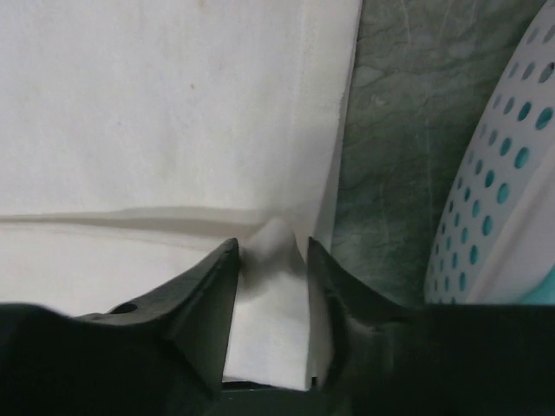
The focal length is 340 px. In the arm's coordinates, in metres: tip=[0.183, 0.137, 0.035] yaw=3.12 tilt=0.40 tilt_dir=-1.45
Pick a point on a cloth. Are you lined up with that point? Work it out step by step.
Cloth: at (192, 113)
Spot straight below the gripper: (275, 233)
Offset right in the picture ~ -0.037 m
Offset up in the picture ~ 0.052 m
Picture right, in the arm's axes = (cos(yaw), sin(yaw)) = (cos(3.12), sin(3.12)) = (-1.000, 0.022)
Picture up, in the arm's axes = (-sin(yaw), cos(yaw)) = (-0.022, -1.000)
Move = offset right * picture right + offset up * picture up = -0.037 * (-1.000, 0.022) + 0.052 * (-0.022, -1.000) = (0.036, -0.053) m
New position = tip + move = (0.183, 0.137) + (0.036, -0.053) = (0.219, 0.084) m
Length of the move = sqrt(0.036**2 + (-0.053)**2) = 0.064 m
Lined up (within 0.02 m)? 0.064 >= 0.02, so no
